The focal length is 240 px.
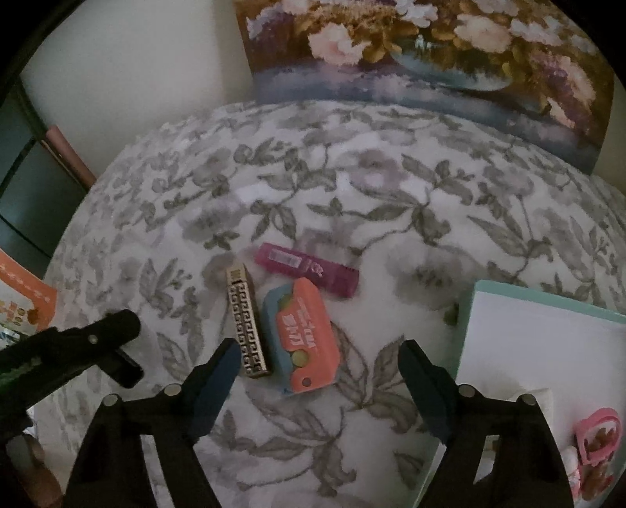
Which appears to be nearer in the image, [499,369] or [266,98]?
[499,369]

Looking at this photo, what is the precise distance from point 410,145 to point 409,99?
112mm

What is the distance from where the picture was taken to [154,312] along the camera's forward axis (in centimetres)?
19.1

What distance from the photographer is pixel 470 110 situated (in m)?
0.224

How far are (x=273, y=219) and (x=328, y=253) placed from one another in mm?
63

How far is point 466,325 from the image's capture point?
11.5 centimetres

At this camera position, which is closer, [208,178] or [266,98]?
[208,178]

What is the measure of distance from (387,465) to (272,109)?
17.83 inches

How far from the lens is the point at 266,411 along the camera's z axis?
142mm

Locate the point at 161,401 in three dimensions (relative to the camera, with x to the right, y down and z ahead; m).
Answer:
(-0.054, 0.044, 0.063)

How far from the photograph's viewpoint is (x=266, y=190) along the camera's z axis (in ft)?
0.732

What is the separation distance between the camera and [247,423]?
0.458 ft

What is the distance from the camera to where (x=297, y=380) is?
129 millimetres

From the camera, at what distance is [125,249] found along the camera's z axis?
0.239 m

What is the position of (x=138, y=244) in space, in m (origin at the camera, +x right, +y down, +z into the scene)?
(-0.220, -0.039, 0.236)

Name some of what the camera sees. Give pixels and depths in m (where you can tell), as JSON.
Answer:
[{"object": "orange card", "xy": [27, 305]}, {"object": "gold box", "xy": [247, 324], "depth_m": 0.150}, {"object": "pink tube", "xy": [307, 270], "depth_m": 0.169}, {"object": "floral painting", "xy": [430, 51]}]

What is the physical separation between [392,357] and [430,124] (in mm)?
277

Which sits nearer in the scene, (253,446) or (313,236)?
(253,446)
